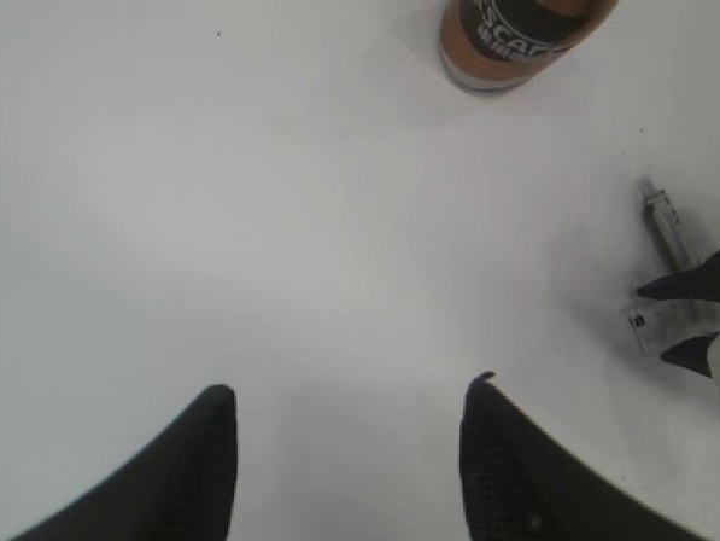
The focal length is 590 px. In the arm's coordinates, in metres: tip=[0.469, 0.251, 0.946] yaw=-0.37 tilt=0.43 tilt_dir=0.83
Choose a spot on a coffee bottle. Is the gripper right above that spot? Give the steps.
Coffee bottle: pixel (520, 42)
Going straight down, the gripper lands at: (285, 342)
Offset right in the image: about 0.094 m
Offset up in the image: about 0.133 m
Image right, in the arm's axes = (cos(yaw), sin(yaw)) = (cos(-0.37), sin(-0.37)) = (0.932, -0.362)
Image up, in the arm's axes = (-sin(yaw), cos(yaw)) = (0.362, 0.932)
Move = offset right * image right + offset up * image up = 0.094 * (0.932, -0.362) + 0.133 * (0.362, 0.932) = (0.136, 0.090) m
Target = tip + move = (0.469, 0.251) + (0.136, 0.090) = (0.605, 0.341) m
Length of the move = sqrt(0.136^2 + 0.090^2) = 0.163 m
Lined up (within 0.02 m)? 0.163 >= 0.02, so no
